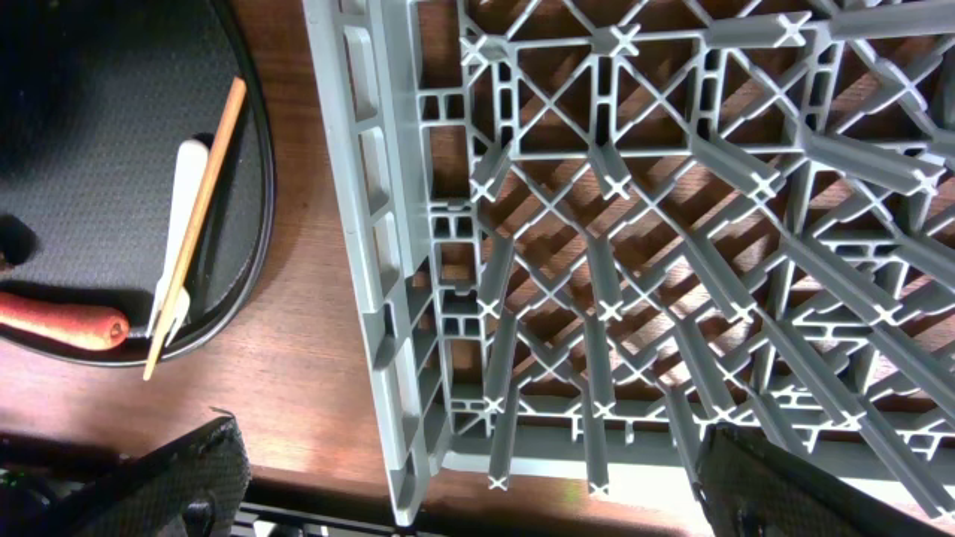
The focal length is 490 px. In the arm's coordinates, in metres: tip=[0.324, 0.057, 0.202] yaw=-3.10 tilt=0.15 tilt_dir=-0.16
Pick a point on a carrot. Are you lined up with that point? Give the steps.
Carrot: at (87, 327)
Going straight down, the gripper lands at: (526, 191)
Gap right in the image ≈ -0.318 m
Gap up in the image ≈ -0.112 m
Image right, in the arm's axes = (cos(yaw), sin(yaw)) = (cos(-3.10), sin(-3.10)) = (-0.999, -0.042)
Image up, in the arm's axes = (-sin(yaw), cos(yaw)) = (0.042, -0.999)
Move = gap right × image right + gap up × image up = -0.318 × (-0.999, -0.042) + (-0.112) × (0.042, -0.999) = (0.313, 0.125) m
Target = tip + move = (0.324, 0.057) + (0.313, 0.125) = (0.637, 0.182) m
Length of the move = √(0.313² + 0.125²) = 0.337 m
Lined up (within 0.02 m)? 0.337 ≥ 0.02, so no
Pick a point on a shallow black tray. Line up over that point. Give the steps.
Shallow black tray: at (121, 67)
Going straight down, the gripper lands at: (526, 191)
Gap right in the image ≈ -0.249 m
Gap up in the image ≈ 0.066 m
Image right, in the arm's axes = (cos(yaw), sin(yaw)) = (cos(-3.10), sin(-3.10)) = (-0.999, -0.042)
Image up, in the arm's axes = (-sin(yaw), cos(yaw)) = (0.042, -0.999)
Move = gap right × image right + gap up × image up = -0.249 × (-0.999, -0.042) + 0.066 × (0.042, -0.999) = (0.252, -0.055) m
Target = tip + move = (0.324, 0.057) + (0.252, -0.055) = (0.576, 0.002) m
Length of the move = √(0.252² + (-0.055)²) = 0.258 m
Lined up before moving (within 0.02 m)? 0.258 ≥ 0.02, so no
